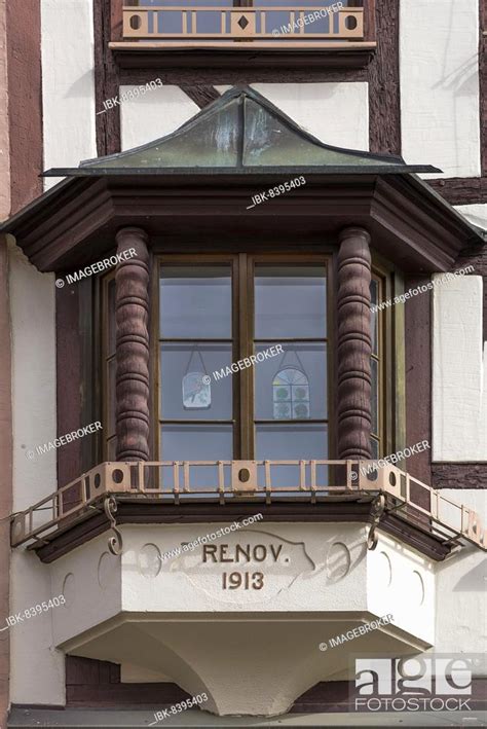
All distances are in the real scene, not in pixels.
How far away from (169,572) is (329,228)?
2.35m

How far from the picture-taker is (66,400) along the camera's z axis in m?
16.4

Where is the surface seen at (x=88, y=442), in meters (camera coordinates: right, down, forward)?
(-0.95, 0.48, 16.23)

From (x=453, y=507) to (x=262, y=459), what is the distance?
1228mm

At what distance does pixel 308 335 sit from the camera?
16.1 meters

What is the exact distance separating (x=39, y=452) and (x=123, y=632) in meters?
1.36

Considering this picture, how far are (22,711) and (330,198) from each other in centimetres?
359

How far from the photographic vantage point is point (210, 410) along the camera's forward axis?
16031mm

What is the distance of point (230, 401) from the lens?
1603 centimetres

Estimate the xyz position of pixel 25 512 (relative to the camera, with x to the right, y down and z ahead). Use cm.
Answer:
(-132, 90, 1603)

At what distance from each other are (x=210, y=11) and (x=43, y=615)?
403cm

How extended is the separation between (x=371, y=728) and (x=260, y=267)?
2.88 m

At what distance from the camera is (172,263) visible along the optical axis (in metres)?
16.2

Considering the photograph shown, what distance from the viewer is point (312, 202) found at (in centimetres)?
1594

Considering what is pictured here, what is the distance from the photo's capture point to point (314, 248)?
16.2 metres

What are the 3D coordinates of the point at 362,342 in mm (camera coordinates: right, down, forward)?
(705, -128, 15703)

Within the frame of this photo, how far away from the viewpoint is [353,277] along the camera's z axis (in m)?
15.8

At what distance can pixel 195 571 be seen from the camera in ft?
50.6
